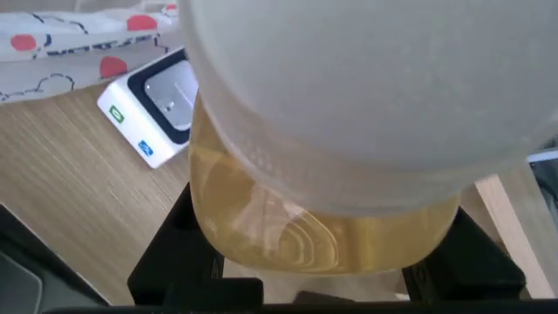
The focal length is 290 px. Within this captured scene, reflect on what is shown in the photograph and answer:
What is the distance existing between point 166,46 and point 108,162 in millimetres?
140

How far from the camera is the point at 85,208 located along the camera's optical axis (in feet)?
0.920

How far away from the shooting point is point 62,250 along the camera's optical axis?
0.857ft

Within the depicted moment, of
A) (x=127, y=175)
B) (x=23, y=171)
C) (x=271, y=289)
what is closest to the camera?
(x=23, y=171)

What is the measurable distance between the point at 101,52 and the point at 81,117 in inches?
3.03

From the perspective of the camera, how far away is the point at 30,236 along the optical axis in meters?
0.255

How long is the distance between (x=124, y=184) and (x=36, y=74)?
12.8 centimetres

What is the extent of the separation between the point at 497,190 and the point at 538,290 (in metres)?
0.181

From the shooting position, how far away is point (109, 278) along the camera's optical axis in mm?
281

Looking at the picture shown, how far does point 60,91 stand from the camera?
262 millimetres

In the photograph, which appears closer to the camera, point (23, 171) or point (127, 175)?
point (23, 171)

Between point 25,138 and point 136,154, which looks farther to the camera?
point 136,154

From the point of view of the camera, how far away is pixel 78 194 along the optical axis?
279mm

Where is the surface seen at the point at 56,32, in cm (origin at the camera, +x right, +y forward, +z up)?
(-15.7, 19.9, 8.8)

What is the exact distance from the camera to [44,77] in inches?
9.44

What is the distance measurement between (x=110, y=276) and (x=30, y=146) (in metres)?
0.146

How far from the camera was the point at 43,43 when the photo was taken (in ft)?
0.668

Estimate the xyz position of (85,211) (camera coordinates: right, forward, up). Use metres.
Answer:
(-0.191, 0.280, -0.054)

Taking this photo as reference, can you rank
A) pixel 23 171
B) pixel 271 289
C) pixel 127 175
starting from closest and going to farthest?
pixel 23 171 < pixel 127 175 < pixel 271 289

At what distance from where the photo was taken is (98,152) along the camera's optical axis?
298mm

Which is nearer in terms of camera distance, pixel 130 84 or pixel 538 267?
pixel 130 84

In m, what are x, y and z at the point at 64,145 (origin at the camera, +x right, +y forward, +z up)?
(-0.212, 0.279, 0.011)

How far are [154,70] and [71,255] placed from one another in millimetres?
197
